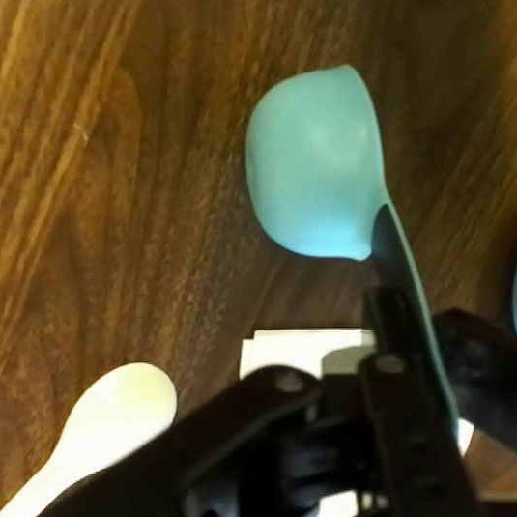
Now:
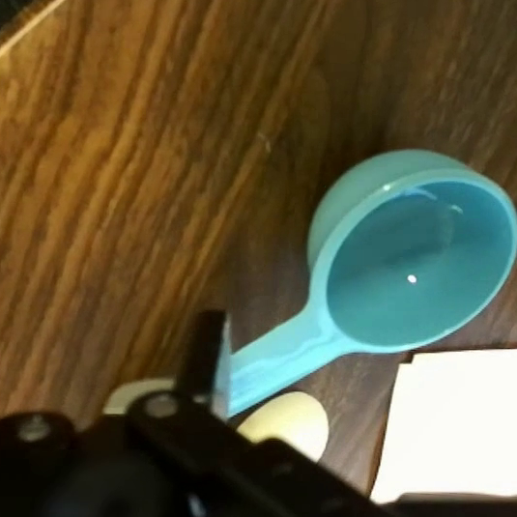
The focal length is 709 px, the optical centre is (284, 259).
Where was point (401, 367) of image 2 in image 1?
[244, 343]
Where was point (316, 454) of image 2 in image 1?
[167, 423]
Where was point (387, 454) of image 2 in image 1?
hidden
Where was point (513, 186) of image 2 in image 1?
hidden
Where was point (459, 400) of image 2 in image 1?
hidden
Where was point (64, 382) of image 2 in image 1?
out of view
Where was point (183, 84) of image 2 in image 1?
out of view
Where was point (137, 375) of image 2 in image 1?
out of view
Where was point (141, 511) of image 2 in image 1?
on the gripper
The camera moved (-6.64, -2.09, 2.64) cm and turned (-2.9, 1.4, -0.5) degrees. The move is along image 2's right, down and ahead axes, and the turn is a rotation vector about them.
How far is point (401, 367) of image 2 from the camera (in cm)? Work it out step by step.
Match in image 1: (244, 343)
Lens distortion: small
Corrected for the turn = (244, 343) rotated by (2.9, -1.4, 0.5) degrees = (226, 306)
Disparity in x = 226 - 401 = -175 px
Pixels from centre = 226 - 284 = -58 px
Depth = (focal length · move right - pixels from centre · move ahead) / disparity = (709 · (-6.64) - (-58) · 2.64) / (-175) = (-4707.76 - (-153.12)) / (-175) = -4554.64 / (-175) = 26.0 cm
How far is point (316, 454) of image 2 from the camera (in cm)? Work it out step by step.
Match in image 1: (167, 423)
Lens distortion: small
Corrected for the turn = (167, 423) rotated by (2.9, -1.4, 0.5) degrees = (149, 385)
Disparity in x = 149 - 316 = -167 px
Pixels from centre = 149 - 284 = -135 px
Depth = (focal length · move right - pixels from centre · move ahead) / disparity = (709 · (-6.64) - (-135) · 2.64) / (-167) = (-4707.76 - (-356.4)) / (-167) = -4351.36 / (-167) = 26.1 cm
